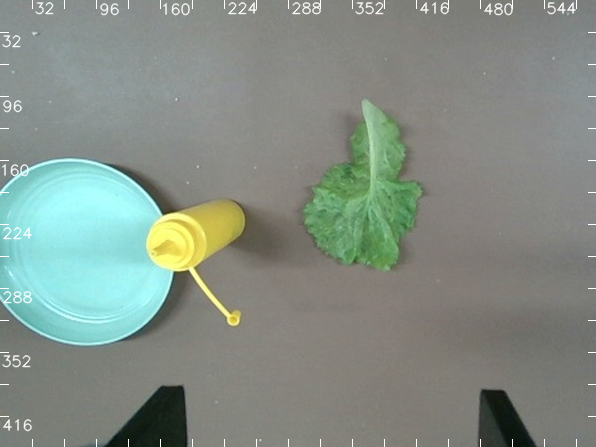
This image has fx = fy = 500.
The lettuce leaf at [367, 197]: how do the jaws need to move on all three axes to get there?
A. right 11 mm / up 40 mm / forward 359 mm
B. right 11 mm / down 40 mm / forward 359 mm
A
